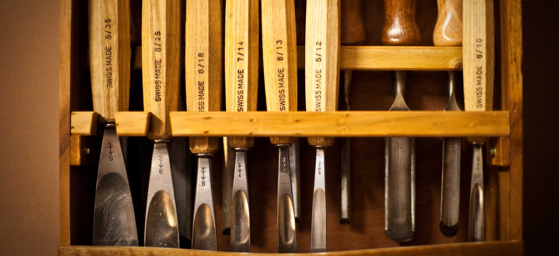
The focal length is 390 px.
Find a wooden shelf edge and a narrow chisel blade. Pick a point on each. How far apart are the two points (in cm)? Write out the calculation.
Wooden shelf edge: pixel (346, 125), depth ≈ 27.9 cm
Narrow chisel blade: pixel (113, 197), depth ≈ 29.6 cm
Offset across the image ≈ 18.1 cm
Depth offset = 29.6 − 27.9 = 1.7 cm
Straight-line distance = √(offset across the image² + depth offset²) = √(18.1² + 1.7²) = 18.2 cm
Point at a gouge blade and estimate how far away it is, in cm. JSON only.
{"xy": [399, 175], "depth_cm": 32.0}
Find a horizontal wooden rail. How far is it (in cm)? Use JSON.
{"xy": [379, 57], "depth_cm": 30.5}
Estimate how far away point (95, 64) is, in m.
0.295
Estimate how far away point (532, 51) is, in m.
0.351
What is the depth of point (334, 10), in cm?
29.1
